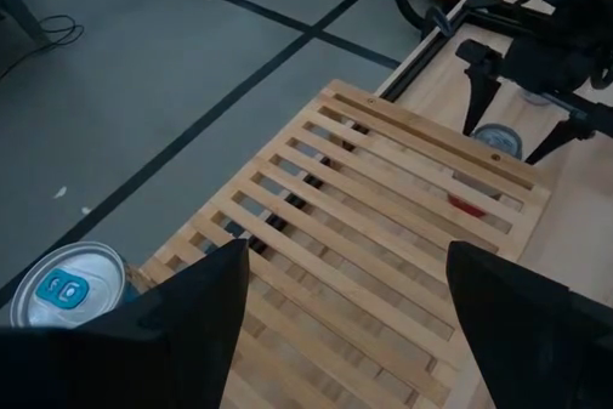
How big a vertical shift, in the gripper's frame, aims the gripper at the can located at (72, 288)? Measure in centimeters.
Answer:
down: 4.8
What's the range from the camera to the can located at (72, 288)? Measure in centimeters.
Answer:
18.3
